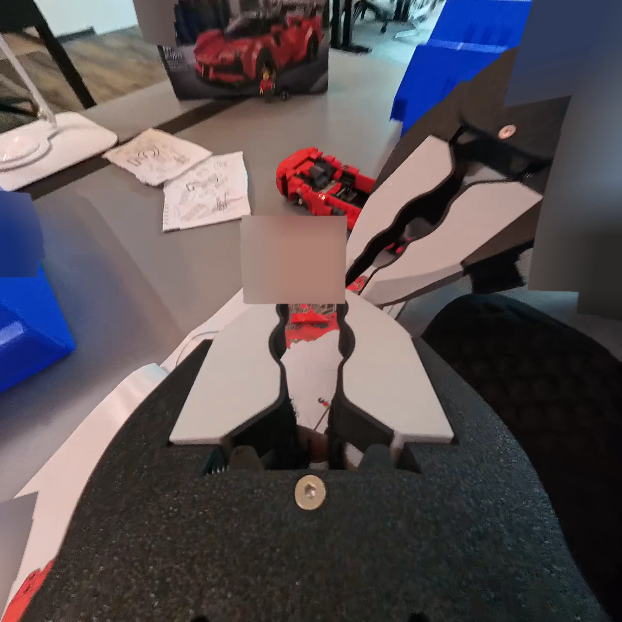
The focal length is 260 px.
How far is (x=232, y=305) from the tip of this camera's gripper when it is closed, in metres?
0.105

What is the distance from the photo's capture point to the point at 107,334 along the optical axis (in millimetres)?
213

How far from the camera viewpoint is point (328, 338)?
0.206 meters

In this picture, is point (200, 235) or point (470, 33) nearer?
point (200, 235)

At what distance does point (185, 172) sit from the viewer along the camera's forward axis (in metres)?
0.327

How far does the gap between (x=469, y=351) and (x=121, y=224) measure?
355 millimetres

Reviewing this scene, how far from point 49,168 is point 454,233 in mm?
487

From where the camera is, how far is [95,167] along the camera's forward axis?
1.137ft

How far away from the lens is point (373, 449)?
0.196 feet

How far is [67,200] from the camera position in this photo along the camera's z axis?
1.015 feet

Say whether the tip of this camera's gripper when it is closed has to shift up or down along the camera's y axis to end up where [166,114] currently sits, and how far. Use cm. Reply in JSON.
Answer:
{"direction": "up", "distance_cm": 31.3}

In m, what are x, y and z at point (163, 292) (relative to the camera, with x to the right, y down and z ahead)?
(-0.133, -0.016, 0.235)

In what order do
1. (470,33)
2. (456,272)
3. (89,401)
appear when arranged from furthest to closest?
(470,33)
(89,401)
(456,272)

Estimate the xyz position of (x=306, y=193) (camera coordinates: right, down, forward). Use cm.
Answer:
(-0.5, -12.0, 26.7)

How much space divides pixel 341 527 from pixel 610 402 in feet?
0.691

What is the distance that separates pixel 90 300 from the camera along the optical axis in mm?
231

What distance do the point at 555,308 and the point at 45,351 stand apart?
380mm

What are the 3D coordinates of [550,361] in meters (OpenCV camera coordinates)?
(0.159, 0.033, 0.174)

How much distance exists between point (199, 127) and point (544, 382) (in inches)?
20.14

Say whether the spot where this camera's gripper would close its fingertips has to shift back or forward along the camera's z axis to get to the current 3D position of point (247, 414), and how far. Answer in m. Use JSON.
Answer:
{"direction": "back", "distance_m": 0.076}

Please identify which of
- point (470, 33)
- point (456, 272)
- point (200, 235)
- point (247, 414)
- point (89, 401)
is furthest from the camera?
point (470, 33)

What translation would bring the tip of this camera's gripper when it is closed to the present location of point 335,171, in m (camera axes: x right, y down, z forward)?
(0.027, -0.147, 0.147)

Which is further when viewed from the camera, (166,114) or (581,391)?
(166,114)

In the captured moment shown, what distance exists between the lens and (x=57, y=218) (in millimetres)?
292

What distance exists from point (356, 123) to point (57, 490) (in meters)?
0.506

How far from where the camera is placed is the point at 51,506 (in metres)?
0.149
